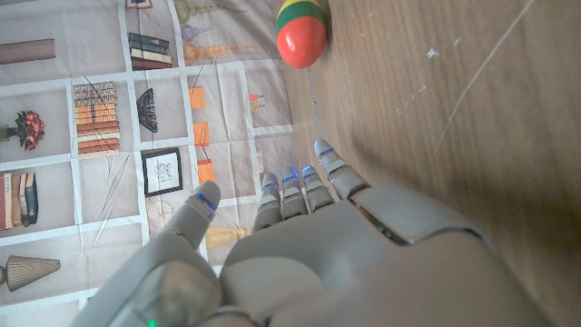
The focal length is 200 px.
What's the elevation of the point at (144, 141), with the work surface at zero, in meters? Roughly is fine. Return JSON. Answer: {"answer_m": 0.39}
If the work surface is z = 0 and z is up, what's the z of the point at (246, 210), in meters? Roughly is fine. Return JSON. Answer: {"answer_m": 0.16}
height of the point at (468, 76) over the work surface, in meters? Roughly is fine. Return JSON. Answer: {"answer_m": 0.00}
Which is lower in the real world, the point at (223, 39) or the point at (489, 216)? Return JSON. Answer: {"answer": "point at (489, 216)"}
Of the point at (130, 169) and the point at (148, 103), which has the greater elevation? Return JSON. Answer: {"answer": "point at (130, 169)"}
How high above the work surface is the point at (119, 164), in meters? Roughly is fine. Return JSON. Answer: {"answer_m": 0.46}
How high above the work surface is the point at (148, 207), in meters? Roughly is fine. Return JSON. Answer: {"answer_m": 0.40}
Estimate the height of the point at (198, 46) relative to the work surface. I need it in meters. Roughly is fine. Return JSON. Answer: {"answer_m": 0.22}
